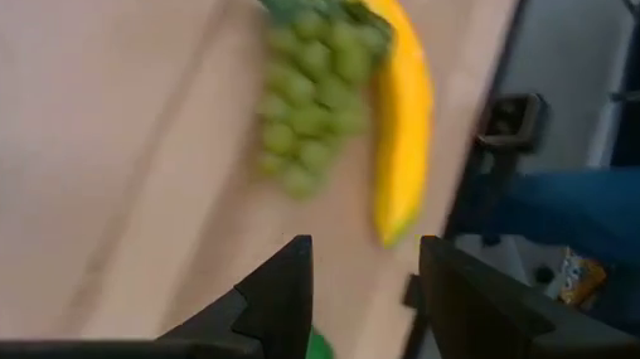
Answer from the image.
### Which is the more distant of point (x=425, y=139) and point (x=203, y=354)? Answer in a sentence.
Of point (x=425, y=139) and point (x=203, y=354), the one farther from the camera is point (x=425, y=139).

### Which is the more distant of point (x=146, y=139) and point (x=400, y=319)? Answer in a sentence.
Of point (x=146, y=139) and point (x=400, y=319), the one farther from the camera is point (x=400, y=319).

### Which is the more distant of point (x=573, y=155) and point (x=43, y=14)? Answer in a sentence.
Of point (x=573, y=155) and point (x=43, y=14), the one farther from the camera is point (x=573, y=155).

### Compute the depth of point (x=100, y=105) in camera coordinates. Round it. Answer in a sentence.
The distance between the lens and point (x=100, y=105) is 22 cm.

### In three-dimensional space, how far apart are point (x=573, y=155) and point (x=203, y=354)? Round it. Tell me briefly.
Straight-line distance, point (x=573, y=155) to point (x=203, y=354): 212 cm.

### Estimate how far point (x=146, y=139) lies from point (x=100, y=105) in the physical scene. Round it. Tell me briefly.
Straight-line distance, point (x=100, y=105) to point (x=146, y=139): 3 cm.

### How much distance lies between point (x=425, y=139) and point (x=43, y=14), point to point? Round it. Answer in a sentence.
The straight-line distance between point (x=425, y=139) and point (x=43, y=14) is 23 cm.

